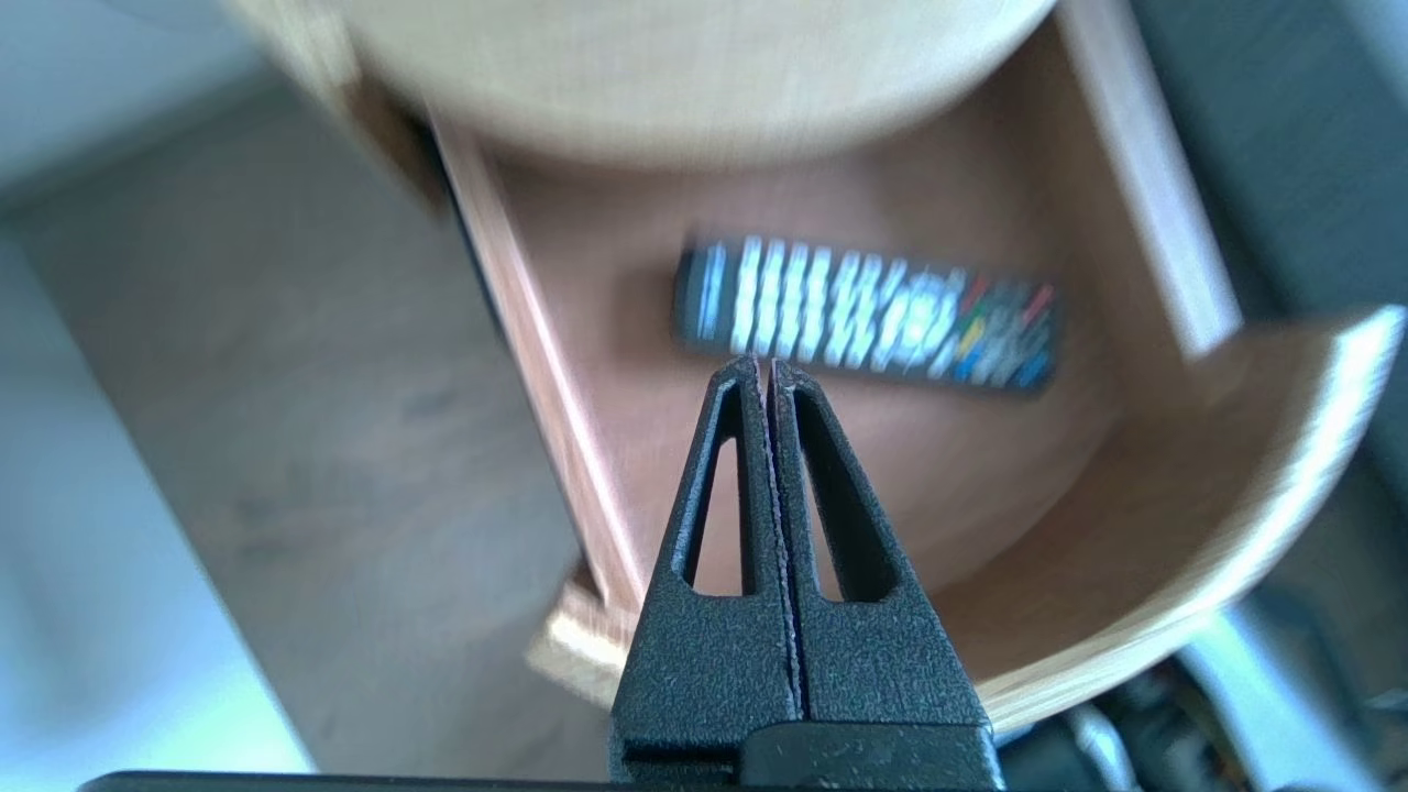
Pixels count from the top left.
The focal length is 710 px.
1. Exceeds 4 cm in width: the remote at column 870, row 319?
yep
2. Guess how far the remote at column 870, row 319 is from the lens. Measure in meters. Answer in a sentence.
In camera coordinates, the remote at column 870, row 319 has a depth of 0.335 m.
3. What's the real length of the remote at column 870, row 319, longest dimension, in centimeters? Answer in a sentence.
The estimated length of the remote at column 870, row 319 is 18.7 cm.
